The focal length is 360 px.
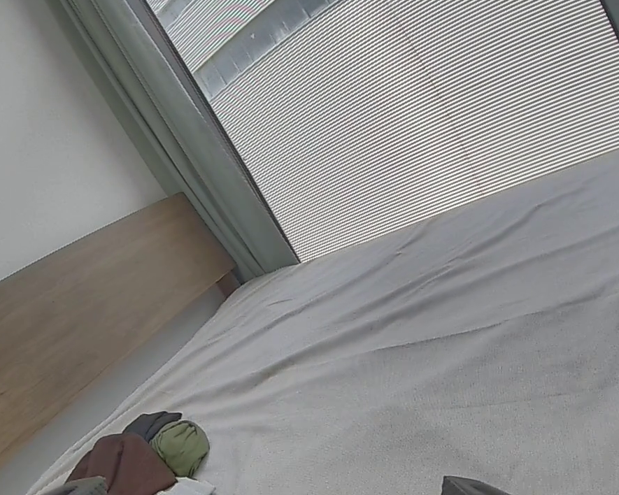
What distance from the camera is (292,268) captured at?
1.384 metres

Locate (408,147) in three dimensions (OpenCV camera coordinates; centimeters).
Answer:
(32.8, -33.5, 119.7)

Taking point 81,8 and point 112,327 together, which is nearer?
point 112,327

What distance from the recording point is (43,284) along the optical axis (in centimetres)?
87.7

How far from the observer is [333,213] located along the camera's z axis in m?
1.381

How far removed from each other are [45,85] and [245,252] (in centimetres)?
106.0

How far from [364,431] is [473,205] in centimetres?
80.4

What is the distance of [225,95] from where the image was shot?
4.490 feet

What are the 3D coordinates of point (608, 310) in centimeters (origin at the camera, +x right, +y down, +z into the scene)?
(36.2, 6.2, 36.8)

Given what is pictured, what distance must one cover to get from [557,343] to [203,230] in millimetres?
1323

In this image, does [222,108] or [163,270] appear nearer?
[163,270]

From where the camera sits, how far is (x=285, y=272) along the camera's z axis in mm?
1366

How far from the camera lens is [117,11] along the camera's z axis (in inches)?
46.43

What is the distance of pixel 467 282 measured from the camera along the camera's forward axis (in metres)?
0.614

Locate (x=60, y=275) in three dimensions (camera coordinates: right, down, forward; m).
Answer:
(-0.737, 0.064, 0.932)

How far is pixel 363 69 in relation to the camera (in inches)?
45.47

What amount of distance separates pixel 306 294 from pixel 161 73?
986 millimetres

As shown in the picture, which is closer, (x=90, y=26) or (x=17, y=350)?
(x=17, y=350)

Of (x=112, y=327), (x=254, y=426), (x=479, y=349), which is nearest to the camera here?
(x=479, y=349)

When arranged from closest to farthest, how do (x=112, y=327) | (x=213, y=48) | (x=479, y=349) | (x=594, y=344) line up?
1. (x=594, y=344)
2. (x=479, y=349)
3. (x=112, y=327)
4. (x=213, y=48)

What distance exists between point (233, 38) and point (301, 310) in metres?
1.053

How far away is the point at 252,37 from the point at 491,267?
1140 millimetres

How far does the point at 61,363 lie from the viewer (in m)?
0.825
